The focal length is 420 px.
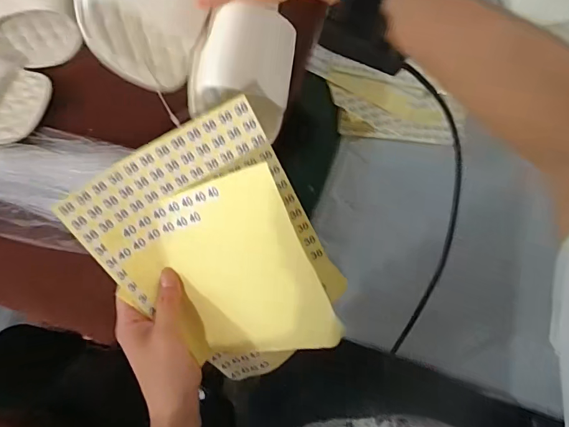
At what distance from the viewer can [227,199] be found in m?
0.327

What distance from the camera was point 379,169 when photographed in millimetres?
556

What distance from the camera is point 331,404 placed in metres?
0.521

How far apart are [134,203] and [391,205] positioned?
1.098 feet

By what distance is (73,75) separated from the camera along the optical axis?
48.4 cm

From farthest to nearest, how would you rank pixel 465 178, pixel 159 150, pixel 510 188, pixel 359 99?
pixel 359 99 > pixel 465 178 > pixel 510 188 > pixel 159 150

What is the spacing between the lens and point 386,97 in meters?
0.583

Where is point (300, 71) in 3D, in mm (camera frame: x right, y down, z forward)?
(22, -190, 564)

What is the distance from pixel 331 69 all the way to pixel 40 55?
371 millimetres

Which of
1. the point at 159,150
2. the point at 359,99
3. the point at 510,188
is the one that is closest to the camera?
the point at 159,150

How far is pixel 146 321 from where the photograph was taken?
357 mm

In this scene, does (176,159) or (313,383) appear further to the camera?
(313,383)

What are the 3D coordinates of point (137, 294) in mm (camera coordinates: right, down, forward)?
(-125, 69, 361)

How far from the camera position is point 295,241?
0.303 metres

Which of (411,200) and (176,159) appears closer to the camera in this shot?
(176,159)

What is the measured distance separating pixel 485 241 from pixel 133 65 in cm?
38.2

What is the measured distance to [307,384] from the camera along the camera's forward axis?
0.543 meters

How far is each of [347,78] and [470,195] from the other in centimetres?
24.9

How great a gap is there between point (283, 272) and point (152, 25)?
0.766 ft

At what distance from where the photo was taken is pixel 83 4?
0.325 meters

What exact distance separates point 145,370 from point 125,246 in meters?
0.104

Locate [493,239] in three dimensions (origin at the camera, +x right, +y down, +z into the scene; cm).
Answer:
(21.7, 2.7, 43.7)

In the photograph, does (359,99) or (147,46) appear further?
(359,99)
